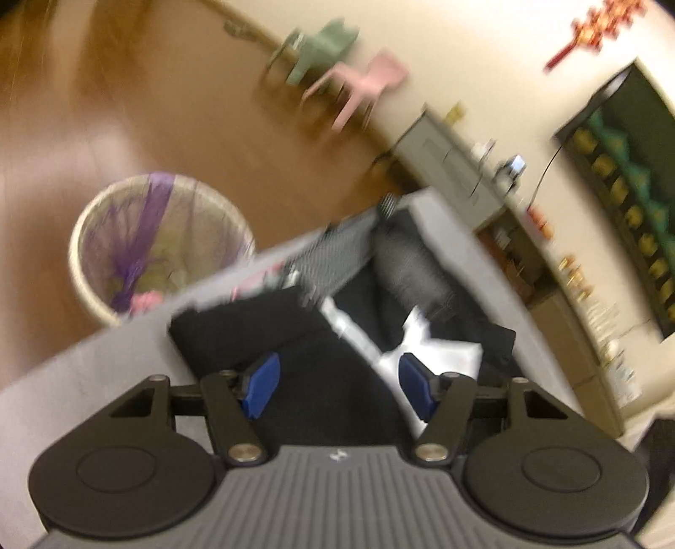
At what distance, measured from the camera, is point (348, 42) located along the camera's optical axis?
1628mm

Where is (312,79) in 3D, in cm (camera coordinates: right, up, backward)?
(-20.0, 138.3, -178.5)

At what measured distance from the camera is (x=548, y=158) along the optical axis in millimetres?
1372

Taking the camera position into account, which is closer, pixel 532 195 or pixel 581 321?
pixel 581 321

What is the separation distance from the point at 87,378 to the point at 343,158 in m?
1.487

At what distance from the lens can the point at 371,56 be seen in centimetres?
165.4

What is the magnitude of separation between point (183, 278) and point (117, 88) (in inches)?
36.88

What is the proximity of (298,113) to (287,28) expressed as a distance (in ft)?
3.811

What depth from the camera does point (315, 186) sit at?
1.170 meters

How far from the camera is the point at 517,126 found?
1401 mm

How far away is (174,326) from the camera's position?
15.5 cm

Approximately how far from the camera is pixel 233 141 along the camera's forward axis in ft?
3.347

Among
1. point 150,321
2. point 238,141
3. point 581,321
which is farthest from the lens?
point 581,321

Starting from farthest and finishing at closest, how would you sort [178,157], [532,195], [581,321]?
[532,195], [581,321], [178,157]

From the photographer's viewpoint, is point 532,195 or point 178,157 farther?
point 532,195

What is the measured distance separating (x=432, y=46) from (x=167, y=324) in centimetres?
204.5

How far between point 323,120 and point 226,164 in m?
0.853

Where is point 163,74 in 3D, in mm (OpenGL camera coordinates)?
(-782, 927, -985)

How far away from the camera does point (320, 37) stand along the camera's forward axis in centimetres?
166.2

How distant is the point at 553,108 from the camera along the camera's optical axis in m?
1.236

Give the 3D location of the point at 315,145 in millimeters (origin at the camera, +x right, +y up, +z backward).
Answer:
(-121, 642, -1349)

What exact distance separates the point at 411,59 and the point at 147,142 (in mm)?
1596

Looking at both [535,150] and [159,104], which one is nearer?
[159,104]
